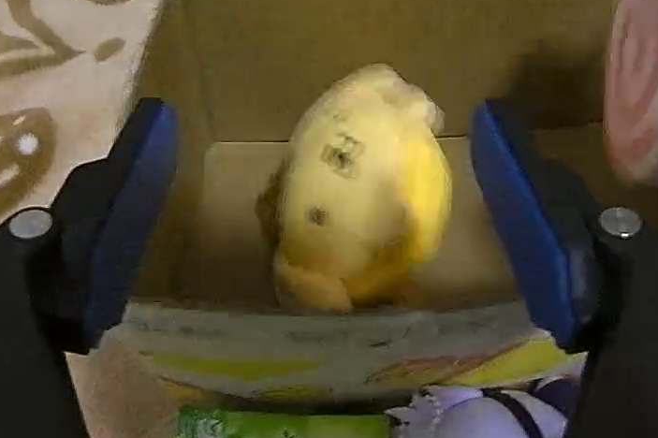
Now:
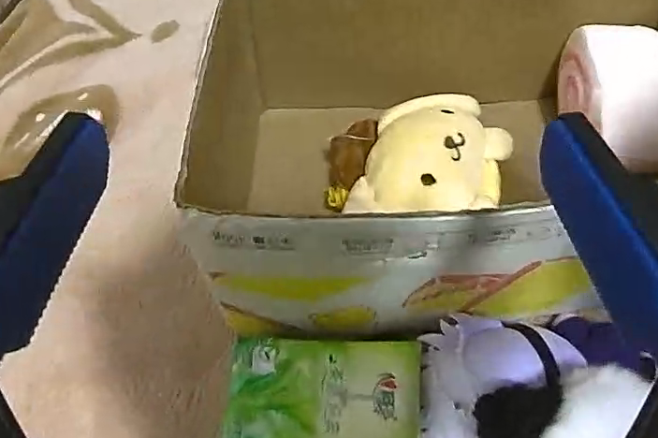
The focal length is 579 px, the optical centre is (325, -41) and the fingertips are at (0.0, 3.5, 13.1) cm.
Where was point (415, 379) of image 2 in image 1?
out of view
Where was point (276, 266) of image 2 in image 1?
[212, 347]
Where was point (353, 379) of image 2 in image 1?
out of view
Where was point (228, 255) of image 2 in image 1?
[157, 338]
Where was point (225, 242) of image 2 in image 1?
[149, 329]
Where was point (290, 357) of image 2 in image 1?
[240, 431]
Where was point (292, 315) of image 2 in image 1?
[238, 389]
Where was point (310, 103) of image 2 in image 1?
[262, 136]
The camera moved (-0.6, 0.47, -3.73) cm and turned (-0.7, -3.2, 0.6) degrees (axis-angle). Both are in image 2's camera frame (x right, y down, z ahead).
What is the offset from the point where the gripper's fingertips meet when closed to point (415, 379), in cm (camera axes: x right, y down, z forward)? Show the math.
Same point in image 1: out of view, so can't triangulate
Depth ≈ 17.6 cm
Right of the camera ≈ 3.4 cm
Down from the camera ≈ 16.0 cm
Offset = (right, down, depth) - fingertips = (3.4, 16.0, 17.6) - (0.0, 3.5, 13.1) = (3.4, 12.5, 4.5) cm
Between the fingers? no
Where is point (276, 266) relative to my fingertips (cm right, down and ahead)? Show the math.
Same point in image 1: (212, 347)
Lens distortion: too large to triangulate
Depth ≈ 17.3 cm
Right of the camera ≈ -1.6 cm
Down from the camera ≈ 10.2 cm
Offset = (right, down, depth) - fingertips = (-1.6, 10.2, 17.3) - (0.0, 3.5, 13.1) = (-1.6, 6.7, 4.2) cm
Between the fingers? no
